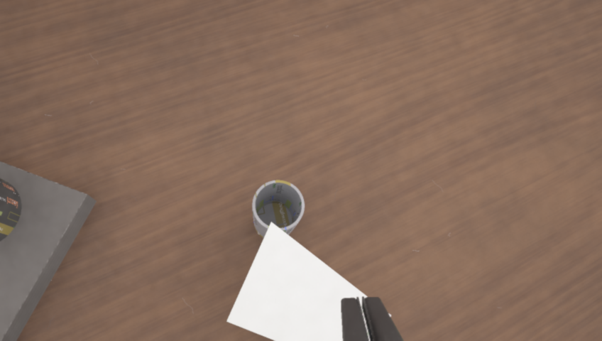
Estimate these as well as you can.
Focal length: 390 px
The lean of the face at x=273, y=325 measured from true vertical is 40 deg.
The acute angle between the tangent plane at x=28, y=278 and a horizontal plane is 0 deg.
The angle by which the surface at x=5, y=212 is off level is 90 deg.
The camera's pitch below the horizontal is 69 deg.
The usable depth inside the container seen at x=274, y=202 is 4.9 centimetres.
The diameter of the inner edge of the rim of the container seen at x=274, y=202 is 3.3 centimetres.
